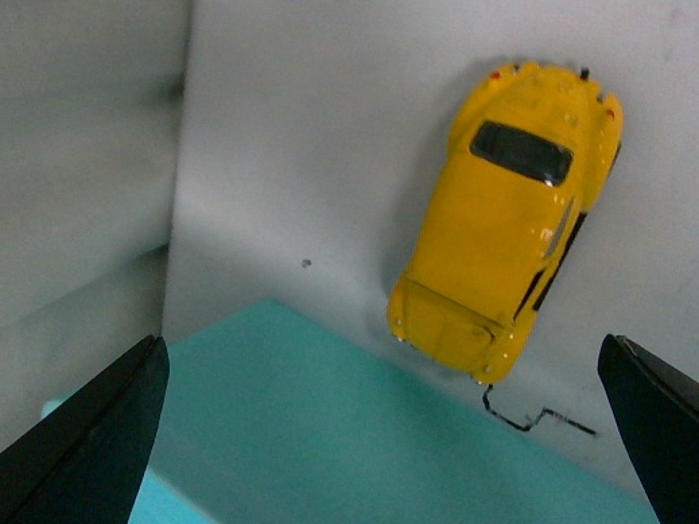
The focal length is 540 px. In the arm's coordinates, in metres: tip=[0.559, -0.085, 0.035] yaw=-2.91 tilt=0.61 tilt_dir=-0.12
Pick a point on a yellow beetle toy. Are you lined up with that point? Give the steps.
Yellow beetle toy: pixel (508, 218)
Where the gripper would land if lowered vertically: (474, 248)
Offset right in the picture ~ 0.008 m
Offset up in the picture ~ 0.009 m
Picture right, in the arm's axes = (cos(yaw), sin(yaw)) = (cos(-2.91), sin(-2.91)) = (-0.973, -0.230)
Picture up, in the arm's axes = (-sin(yaw), cos(yaw)) = (0.230, -0.973)
Move = offset right * picture right + offset up * picture up = 0.008 * (-0.973, -0.230) + 0.009 * (0.230, -0.973) = (-0.006, -0.011) m
Target = tip + move = (0.559, -0.085) + (-0.006, -0.011) = (0.553, -0.096) m
Distance to move = sqrt((-0.006)**2 + (-0.011)**2) = 0.013 m
Lined up (within 0.02 m)? 0.013 < 0.02, so yes
